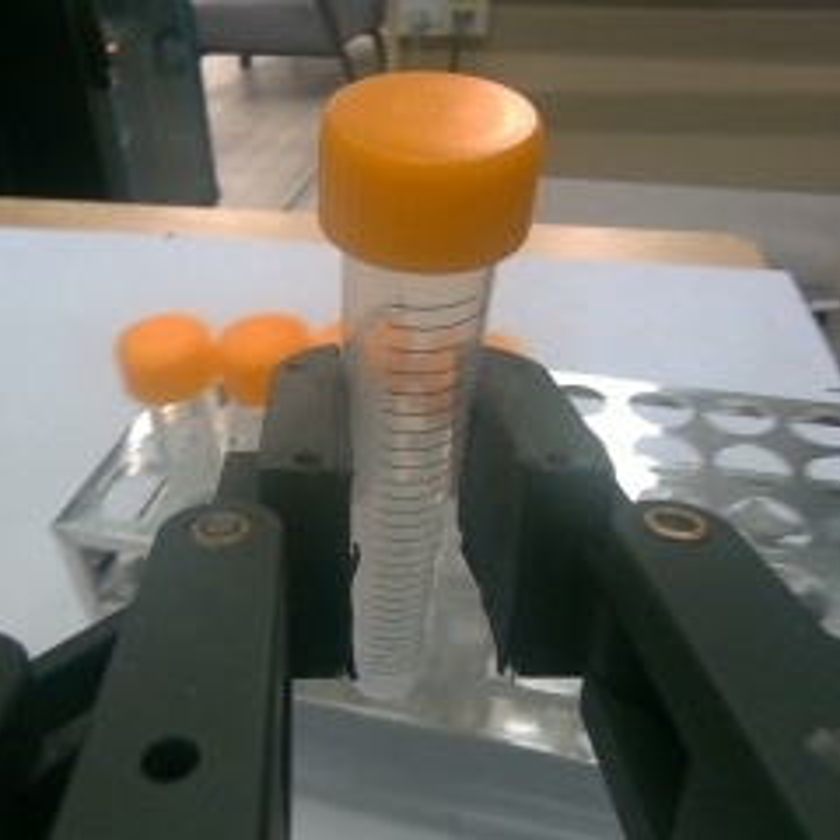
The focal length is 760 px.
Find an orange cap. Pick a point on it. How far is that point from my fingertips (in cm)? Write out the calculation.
Where the fingertips would meet: at (409, 464), depth ≈ 11.2 cm
Orange cap: at (166, 358), depth ≈ 16.1 cm
Ahead = object depth − fingertip depth = 16.1 − 11.2 = 4.9 cm
Right of the fingertips ≈ -4.7 cm
Down from the fingertips ≈ -1.9 cm
Distance = √(ahead² + right² + down²) = √(4.9² + (-4.7)² + (-1.9)²) = 7.1 cm
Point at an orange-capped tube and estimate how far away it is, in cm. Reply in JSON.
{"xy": [397, 194], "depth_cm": 6.5}
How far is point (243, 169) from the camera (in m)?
2.682
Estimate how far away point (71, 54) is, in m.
1.480
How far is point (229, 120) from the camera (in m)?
3.193
